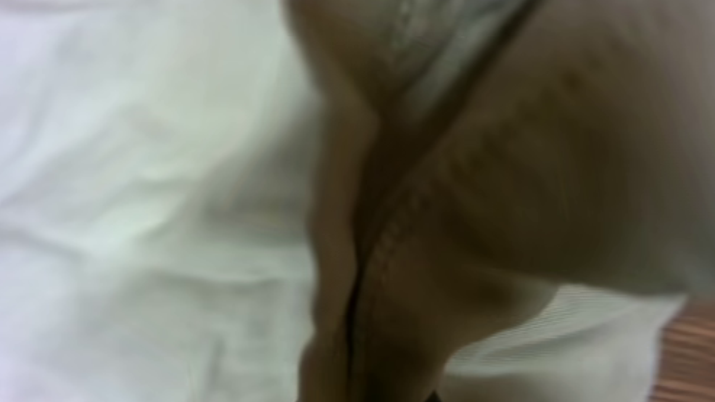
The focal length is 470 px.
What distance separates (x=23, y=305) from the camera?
0.553 ft

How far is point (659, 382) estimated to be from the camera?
0.175 metres

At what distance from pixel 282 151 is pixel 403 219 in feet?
0.139

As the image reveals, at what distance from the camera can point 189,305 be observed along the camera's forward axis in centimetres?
16.2

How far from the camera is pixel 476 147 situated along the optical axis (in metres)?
0.143

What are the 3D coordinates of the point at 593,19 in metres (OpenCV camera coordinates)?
(0.069, -0.053, 0.135)

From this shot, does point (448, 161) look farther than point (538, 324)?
No

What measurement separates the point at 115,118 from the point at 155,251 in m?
0.044

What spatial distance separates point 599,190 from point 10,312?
8.22 inches

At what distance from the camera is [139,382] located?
0.174 meters

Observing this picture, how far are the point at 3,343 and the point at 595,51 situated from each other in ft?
0.741

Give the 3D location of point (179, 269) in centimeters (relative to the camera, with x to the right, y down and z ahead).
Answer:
(-5.9, 2.3, 15.7)

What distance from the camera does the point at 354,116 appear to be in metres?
0.138

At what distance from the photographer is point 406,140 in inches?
5.61

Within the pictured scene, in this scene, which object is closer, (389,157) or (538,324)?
(389,157)

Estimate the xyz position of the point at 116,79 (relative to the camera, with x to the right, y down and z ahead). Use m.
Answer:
(-0.071, -0.036, 0.140)

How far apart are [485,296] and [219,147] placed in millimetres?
97

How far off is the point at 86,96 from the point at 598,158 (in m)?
0.160

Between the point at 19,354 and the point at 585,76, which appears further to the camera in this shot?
the point at 19,354

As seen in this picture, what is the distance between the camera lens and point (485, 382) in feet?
0.564

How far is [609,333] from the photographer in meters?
0.170
